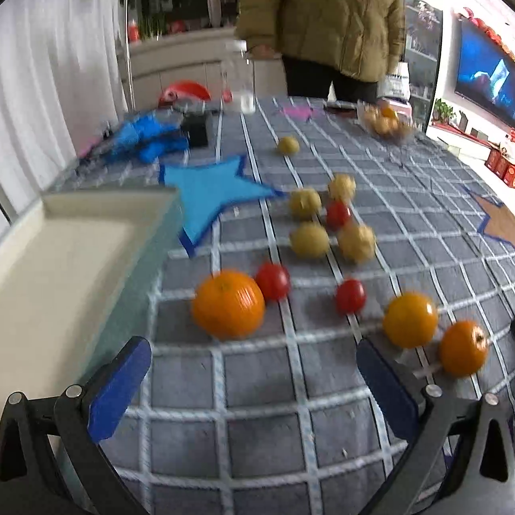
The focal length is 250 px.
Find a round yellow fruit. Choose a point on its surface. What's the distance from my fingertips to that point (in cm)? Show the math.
Where the fingertips would meet: pixel (252, 332), depth ≈ 13.1 cm
Round yellow fruit: pixel (310, 242), depth ≈ 16.3 cm
Ahead = object depth - fingertip depth = 16.3 - 13.1 = 3.2 cm
Right of the fingertips ≈ 3.9 cm
Down from the fingertips ≈ -5.3 cm
Total distance = sqrt(ahead^2 + right^2 + down^2) = sqrt(3.2^2 + 3.9^2 + (-5.3)^2) = 7.3 cm
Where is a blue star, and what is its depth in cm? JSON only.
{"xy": [208, 187], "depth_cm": 24.0}
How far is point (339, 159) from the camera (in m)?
0.284
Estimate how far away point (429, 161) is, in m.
0.308
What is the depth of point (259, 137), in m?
0.329
